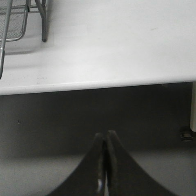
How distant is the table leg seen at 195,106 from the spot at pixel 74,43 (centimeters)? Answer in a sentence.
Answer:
That's roughly 66.5 cm.
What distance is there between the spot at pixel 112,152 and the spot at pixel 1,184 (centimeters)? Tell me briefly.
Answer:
About 119.9 cm.
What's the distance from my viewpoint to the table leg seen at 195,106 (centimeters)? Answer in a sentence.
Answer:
It's roughly 87.9 cm from the lens.
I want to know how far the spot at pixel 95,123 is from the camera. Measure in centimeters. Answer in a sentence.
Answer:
I'd say 115.0 cm.
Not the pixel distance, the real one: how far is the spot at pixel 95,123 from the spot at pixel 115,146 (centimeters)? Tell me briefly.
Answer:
About 106.4 cm, straight-line.
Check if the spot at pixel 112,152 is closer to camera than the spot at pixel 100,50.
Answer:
yes
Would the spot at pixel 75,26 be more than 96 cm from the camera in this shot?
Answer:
no
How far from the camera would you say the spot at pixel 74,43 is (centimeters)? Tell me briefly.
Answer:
Estimated at 44.6 cm.
